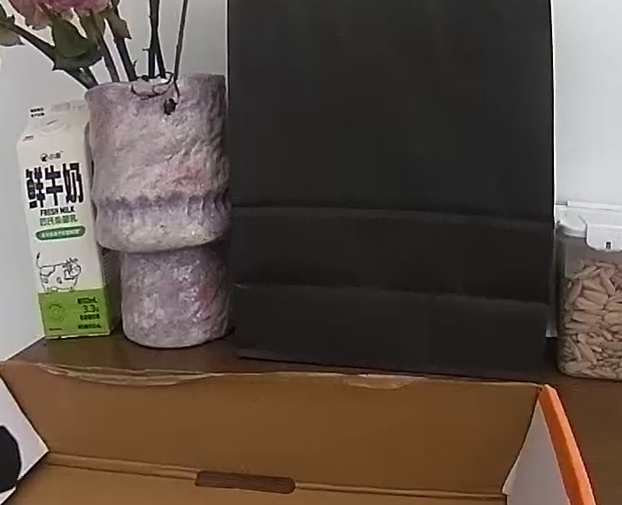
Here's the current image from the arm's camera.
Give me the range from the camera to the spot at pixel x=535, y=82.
440 millimeters
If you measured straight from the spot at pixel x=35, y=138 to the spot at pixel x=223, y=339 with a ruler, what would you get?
267 millimeters
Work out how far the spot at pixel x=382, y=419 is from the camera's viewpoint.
338 millimeters
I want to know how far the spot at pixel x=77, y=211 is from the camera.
600 millimeters
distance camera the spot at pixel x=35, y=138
590 millimeters
